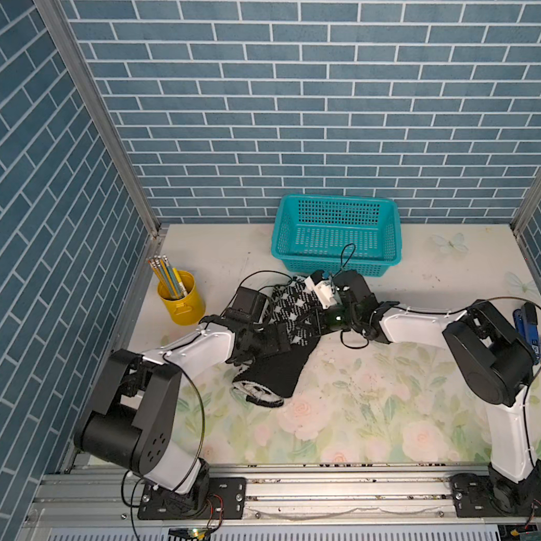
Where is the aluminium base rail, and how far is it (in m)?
(279, 496), 0.766 m
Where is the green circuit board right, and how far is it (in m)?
(527, 537), 0.717 m
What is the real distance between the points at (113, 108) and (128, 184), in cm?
22.6
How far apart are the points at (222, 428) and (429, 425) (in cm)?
45.5
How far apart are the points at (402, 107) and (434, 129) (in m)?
0.111
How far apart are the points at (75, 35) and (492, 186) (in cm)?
113.1
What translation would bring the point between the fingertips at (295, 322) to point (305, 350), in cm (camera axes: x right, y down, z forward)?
2.5, 6.4, -1.4
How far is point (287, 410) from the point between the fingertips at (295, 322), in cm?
19.9
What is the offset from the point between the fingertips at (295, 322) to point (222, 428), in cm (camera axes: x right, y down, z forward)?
-15.3, 21.6, -9.6
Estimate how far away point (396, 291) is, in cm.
107.4
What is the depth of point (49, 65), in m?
0.806
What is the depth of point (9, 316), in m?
0.692
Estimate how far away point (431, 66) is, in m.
0.885
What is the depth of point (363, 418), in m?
0.855
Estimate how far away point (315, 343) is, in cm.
93.3
